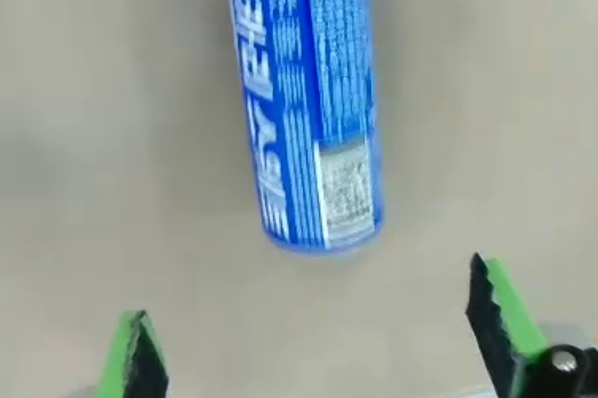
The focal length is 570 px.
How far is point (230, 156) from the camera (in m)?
0.26
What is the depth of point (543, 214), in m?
0.28
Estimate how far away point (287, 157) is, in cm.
21.1
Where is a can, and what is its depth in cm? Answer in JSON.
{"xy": [305, 72], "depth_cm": 19.8}
